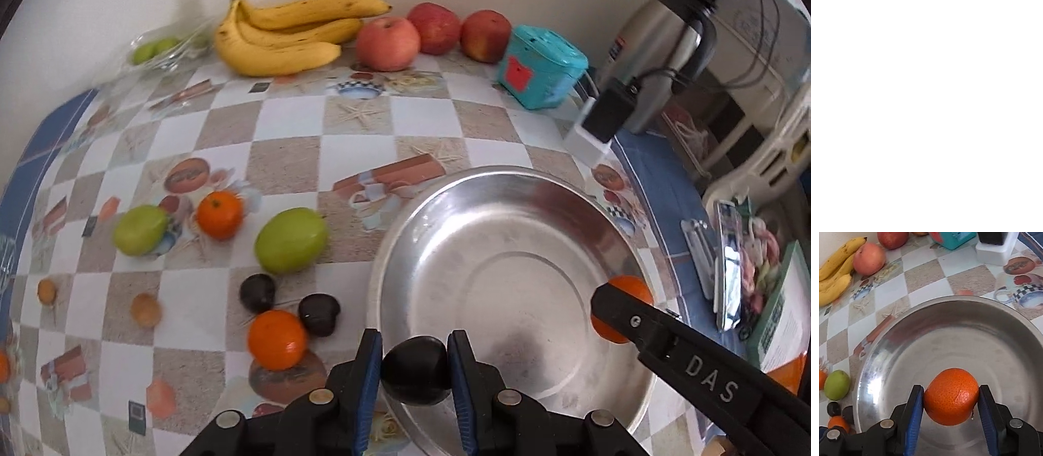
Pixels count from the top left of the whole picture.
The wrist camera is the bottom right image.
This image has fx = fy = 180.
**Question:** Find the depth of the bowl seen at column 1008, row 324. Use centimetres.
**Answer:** 18.9

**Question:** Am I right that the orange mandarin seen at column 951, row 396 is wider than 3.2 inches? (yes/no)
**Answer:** No.

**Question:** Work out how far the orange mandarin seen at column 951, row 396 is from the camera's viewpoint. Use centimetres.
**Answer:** 10.6

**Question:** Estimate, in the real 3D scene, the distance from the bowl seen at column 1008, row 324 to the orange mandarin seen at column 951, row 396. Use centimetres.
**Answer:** 11.7

